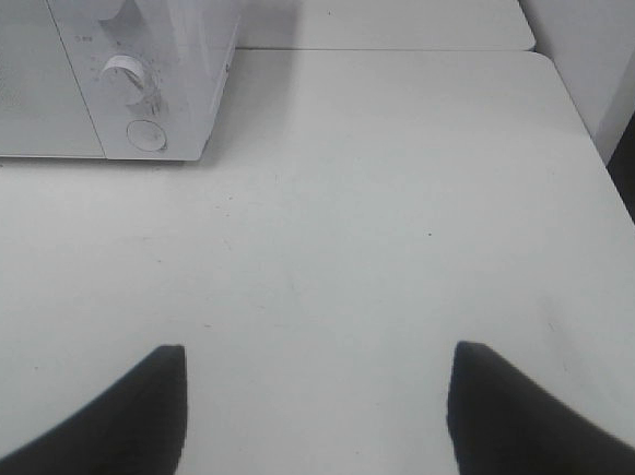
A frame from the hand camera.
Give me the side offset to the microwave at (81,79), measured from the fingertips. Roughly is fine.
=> left by 0.19 m
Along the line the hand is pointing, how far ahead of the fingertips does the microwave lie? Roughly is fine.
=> roughly 0.39 m
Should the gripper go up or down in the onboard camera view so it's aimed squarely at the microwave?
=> up
